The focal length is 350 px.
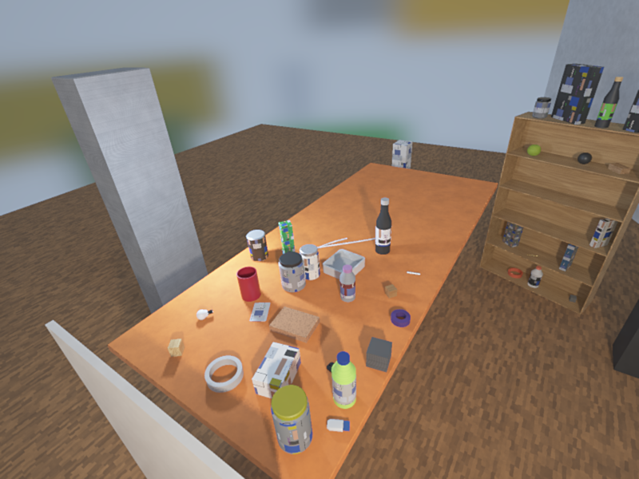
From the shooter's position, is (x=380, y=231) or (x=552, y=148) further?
(x=552, y=148)

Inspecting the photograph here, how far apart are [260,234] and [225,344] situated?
470 millimetres

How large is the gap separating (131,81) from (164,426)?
1.49m

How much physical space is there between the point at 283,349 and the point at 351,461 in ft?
2.98

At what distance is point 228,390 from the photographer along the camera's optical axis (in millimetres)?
905

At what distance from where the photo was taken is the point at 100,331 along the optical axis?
225.7 centimetres

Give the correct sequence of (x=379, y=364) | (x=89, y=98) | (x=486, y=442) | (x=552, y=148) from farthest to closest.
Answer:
(x=552, y=148), (x=486, y=442), (x=89, y=98), (x=379, y=364)

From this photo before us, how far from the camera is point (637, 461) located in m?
1.45

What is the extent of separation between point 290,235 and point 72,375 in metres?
1.67

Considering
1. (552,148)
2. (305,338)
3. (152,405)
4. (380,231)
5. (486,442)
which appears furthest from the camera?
(552,148)

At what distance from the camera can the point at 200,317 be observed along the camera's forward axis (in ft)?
3.67

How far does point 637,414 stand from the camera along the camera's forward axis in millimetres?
1607

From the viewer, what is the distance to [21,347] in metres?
2.18

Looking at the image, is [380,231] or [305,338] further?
[380,231]

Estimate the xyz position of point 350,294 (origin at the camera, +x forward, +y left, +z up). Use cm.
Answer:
(115.0, -10.2, -18.2)

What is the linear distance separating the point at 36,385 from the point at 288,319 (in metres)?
1.80

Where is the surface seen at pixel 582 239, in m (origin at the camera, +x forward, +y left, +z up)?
(2.070, -1.573, 0.002)

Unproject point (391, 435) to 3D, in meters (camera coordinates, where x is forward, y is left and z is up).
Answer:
(1.590, -0.332, -0.900)

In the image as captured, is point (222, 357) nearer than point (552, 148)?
Yes

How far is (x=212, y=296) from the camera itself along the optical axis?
1.23m

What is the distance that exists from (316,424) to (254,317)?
1.366 ft

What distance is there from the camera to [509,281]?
2.45 meters

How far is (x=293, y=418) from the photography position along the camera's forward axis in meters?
0.69
